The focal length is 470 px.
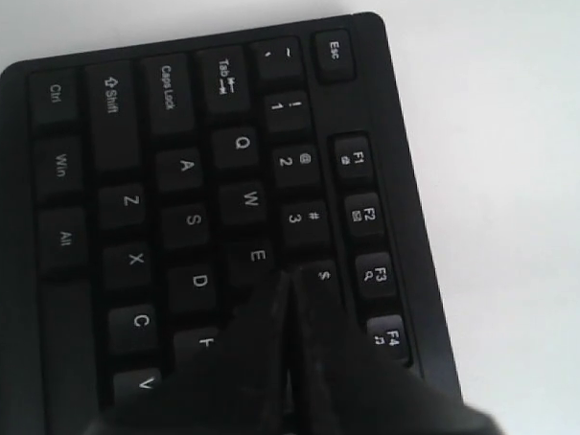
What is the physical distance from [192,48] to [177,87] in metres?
0.02

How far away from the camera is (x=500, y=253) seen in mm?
164

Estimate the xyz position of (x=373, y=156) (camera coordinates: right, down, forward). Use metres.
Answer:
(0.027, -0.020, 0.155)

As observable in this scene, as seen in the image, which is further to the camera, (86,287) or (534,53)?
(534,53)

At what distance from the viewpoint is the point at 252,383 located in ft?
0.22

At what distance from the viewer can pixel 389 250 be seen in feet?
0.49

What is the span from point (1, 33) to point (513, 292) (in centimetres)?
20.3

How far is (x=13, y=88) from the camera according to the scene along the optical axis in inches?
6.24

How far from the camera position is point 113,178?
0.15 meters

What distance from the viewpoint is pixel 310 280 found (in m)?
0.11

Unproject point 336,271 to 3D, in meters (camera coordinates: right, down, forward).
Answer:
(0.014, 0.017, 0.148)

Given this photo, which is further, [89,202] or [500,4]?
[500,4]

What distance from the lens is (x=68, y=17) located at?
17.1 centimetres

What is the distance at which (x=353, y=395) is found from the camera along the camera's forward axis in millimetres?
63

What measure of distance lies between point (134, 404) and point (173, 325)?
89mm

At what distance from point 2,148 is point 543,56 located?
0.628 feet

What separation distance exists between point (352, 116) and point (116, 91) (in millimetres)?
79

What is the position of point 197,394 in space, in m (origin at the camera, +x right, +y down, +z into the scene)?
(-0.012, 0.023, 0.063)

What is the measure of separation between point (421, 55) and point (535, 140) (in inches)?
1.99

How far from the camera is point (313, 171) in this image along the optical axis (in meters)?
0.15

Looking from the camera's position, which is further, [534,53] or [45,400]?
[534,53]
